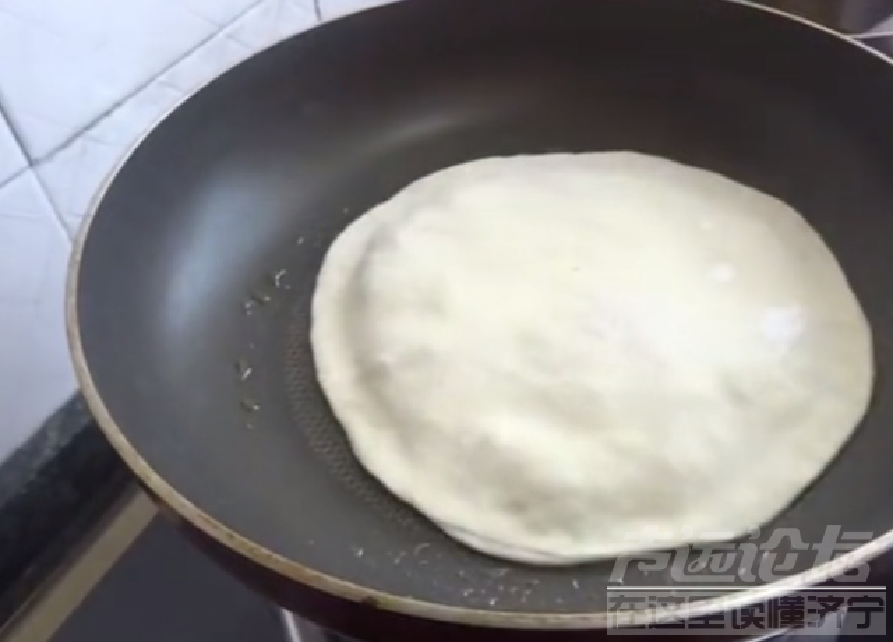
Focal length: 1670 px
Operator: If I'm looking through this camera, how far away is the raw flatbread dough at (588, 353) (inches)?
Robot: 21 in
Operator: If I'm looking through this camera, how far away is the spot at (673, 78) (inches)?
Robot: 25 in
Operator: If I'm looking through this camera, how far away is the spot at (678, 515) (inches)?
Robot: 20 in
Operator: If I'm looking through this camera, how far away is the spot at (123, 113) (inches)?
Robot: 24 in
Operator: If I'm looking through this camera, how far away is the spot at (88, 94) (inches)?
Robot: 24 in
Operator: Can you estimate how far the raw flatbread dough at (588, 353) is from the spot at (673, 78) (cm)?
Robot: 14 cm
